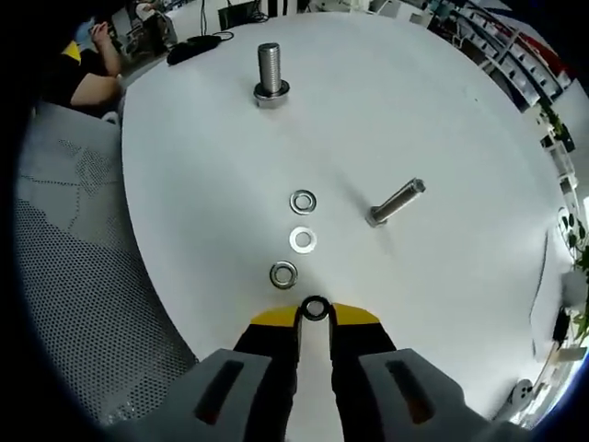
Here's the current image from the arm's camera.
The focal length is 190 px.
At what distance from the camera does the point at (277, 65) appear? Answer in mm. Roughly 131 millimeters
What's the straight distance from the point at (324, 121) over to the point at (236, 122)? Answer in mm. Roughly 86 millimeters
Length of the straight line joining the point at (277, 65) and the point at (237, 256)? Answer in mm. Roughly 165 millimeters
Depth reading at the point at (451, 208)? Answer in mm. Roughly 155 millimeters
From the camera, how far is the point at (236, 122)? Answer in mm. Roughly 167 millimeters
